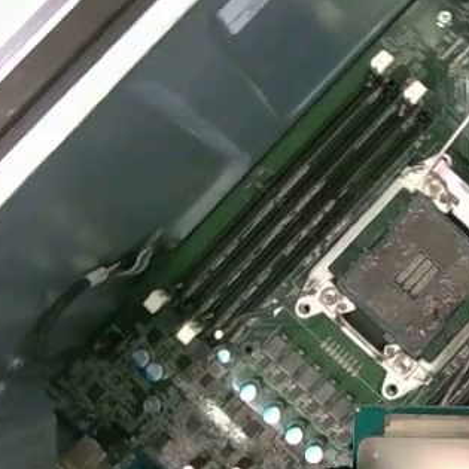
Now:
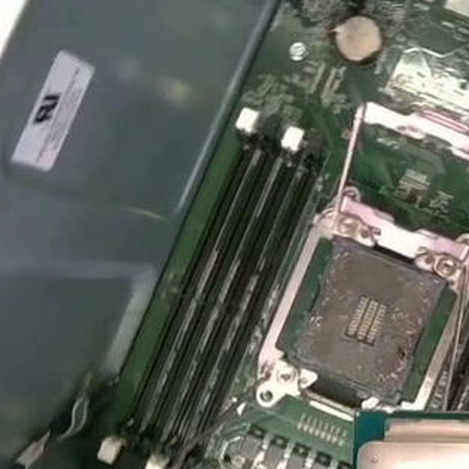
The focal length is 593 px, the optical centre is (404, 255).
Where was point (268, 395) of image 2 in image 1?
[306, 308]
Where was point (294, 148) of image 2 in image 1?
[412, 101]
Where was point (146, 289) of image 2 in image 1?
[235, 175]
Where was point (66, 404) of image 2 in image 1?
[135, 246]
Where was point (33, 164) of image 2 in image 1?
[227, 24]
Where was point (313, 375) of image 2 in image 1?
[352, 306]
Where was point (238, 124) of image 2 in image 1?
[373, 62]
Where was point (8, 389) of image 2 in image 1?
[112, 209]
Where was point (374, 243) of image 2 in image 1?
[449, 210]
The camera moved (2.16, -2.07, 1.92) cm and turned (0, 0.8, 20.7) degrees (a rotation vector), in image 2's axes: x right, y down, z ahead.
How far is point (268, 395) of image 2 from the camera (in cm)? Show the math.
In image 1: (306, 308)
Lens distortion: small
Corrected for the turn = (306, 308) rotated by (0, -0.8, -20.7) degrees = (323, 341)
Shift in x = 323 - 268 = 55 px
Pixels from centre = 323 - 404 = -81 px
Depth = (focal length * move right - pixels from centre * move ahead) / shift = (593 * 2.16 - (-81) * 1.92) / 55 = (1280.88 - (-155.52)) / 55 = 1436.4 / 55 = 26.1 cm
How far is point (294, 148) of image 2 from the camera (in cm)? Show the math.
In image 1: (412, 101)
Lens distortion: small
Corrected for the turn = (412, 101) rotated by (0, -0.8, -20.7) degrees = (349, 110)
Shift in x = 349 - 294 = 55 px
Pixels from centre = 349 - 404 = -55 px
Depth = (focal length * move right - pixels from centre * move ahead) / shift = (593 * 2.16 - (-55) * 1.92) / 55 = (1280.88 - (-105.6)) / 55 = 1386.48 / 55 = 25.2 cm
